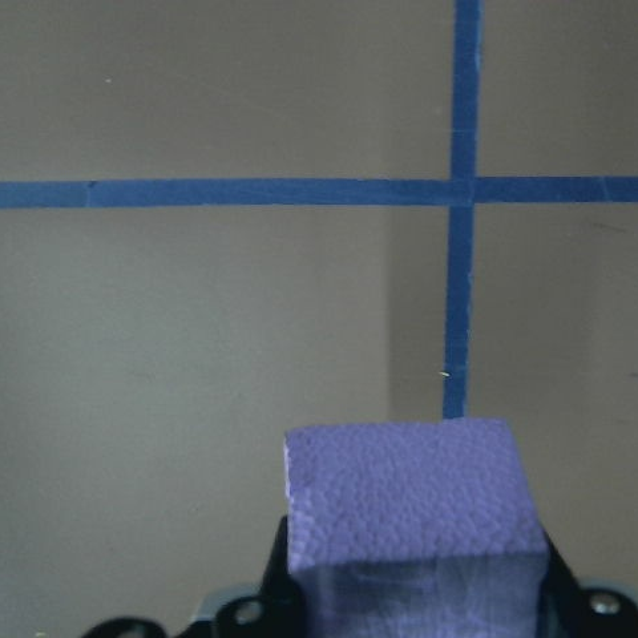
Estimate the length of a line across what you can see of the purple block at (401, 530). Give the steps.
Real span: about 5.7 cm
Edges: (290, 533), (540, 527)
Apparent span = sqrt((540 - 290)^2 + (533 - 527)^2) = 250 px
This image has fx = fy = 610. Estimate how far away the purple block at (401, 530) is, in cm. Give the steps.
Distance from the camera = focal length * real span / apparent span = 610 * 5.7 / 250 = 13.9 cm
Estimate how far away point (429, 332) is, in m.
0.250
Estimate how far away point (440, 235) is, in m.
0.240
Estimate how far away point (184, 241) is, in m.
0.237
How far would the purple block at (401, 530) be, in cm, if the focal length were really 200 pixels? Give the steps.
Distance from the camera = focal length * real span / apparent span = 200 * 5.7 / 250 = 4.6 cm
